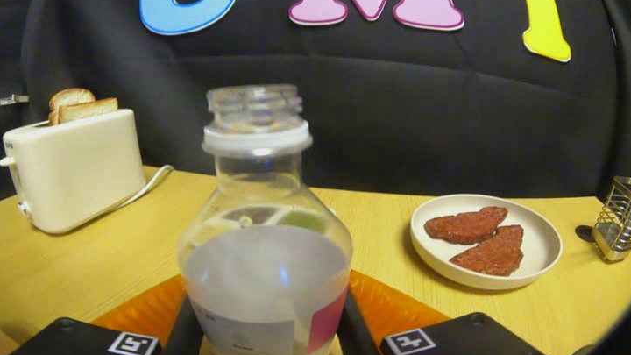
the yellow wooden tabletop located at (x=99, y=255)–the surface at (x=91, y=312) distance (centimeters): 11
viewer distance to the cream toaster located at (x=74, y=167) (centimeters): 29
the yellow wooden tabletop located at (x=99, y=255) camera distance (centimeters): 26
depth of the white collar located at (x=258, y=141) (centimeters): 8
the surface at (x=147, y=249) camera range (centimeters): 29
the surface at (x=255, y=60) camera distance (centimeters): 50
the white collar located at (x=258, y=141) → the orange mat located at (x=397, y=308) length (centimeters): 10
